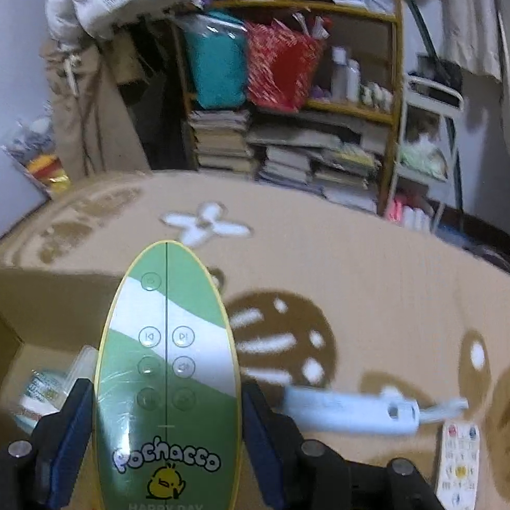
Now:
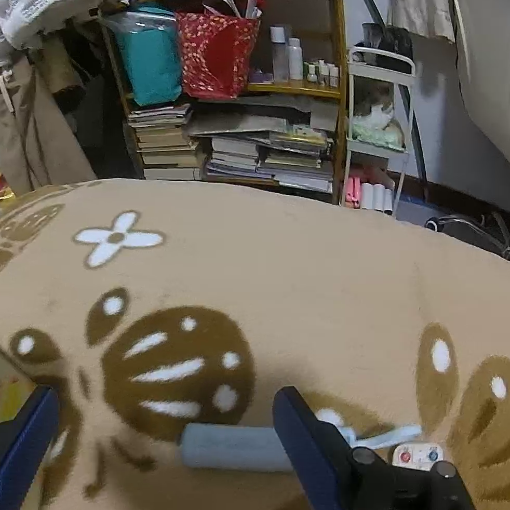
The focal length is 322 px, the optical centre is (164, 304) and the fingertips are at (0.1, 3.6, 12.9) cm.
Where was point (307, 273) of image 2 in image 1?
[374, 275]
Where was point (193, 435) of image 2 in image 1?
[294, 398]
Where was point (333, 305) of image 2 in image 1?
[395, 303]
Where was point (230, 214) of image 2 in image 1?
[307, 217]
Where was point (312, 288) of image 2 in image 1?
[379, 288]
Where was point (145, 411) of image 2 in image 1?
[244, 377]
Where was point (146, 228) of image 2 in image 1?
[233, 220]
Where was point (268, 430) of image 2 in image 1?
[353, 397]
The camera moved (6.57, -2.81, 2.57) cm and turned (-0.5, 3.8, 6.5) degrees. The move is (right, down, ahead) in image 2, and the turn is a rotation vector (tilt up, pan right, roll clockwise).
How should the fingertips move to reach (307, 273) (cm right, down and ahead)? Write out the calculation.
Match in image 1: (374, 275)
Lens distortion: too large to triangulate
Estimated depth ≈ 27.1 cm
Right of the camera ≈ 13.0 cm
Down from the camera ≈ -2.9 cm
From the fingertips = (right, down, depth) − fingertips = (13.0, -2.9, 27.1) − (0.1, 3.6, 12.9) = (12.9, -6.5, 14.2) cm
Between the fingers? no
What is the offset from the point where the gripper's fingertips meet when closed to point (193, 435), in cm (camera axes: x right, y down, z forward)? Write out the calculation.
Match in image 1: (294, 398)
Lens distortion: too large to triangulate
Estimated depth ≈ 18.3 cm
Right of the camera ≈ 1.8 cm
Down from the camera ≈ 7.9 cm
From the fingertips = (right, down, depth) − fingertips = (1.8, 7.9, 18.3) − (0.1, 3.6, 12.9) = (1.7, 4.3, 5.4) cm
Between the fingers? no
